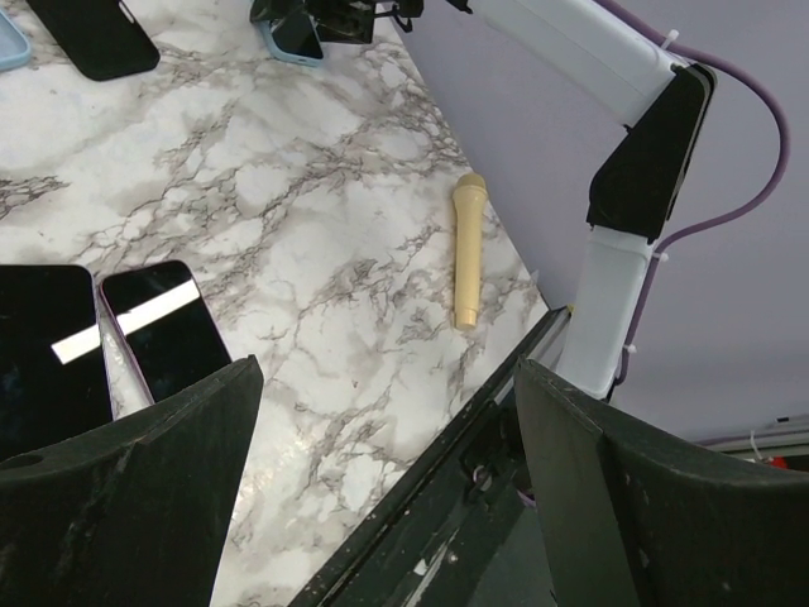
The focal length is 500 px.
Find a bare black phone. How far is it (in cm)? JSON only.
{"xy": [164, 321], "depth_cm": 39.2}
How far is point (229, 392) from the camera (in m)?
0.12
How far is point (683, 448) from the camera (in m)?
0.08
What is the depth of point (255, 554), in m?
0.39
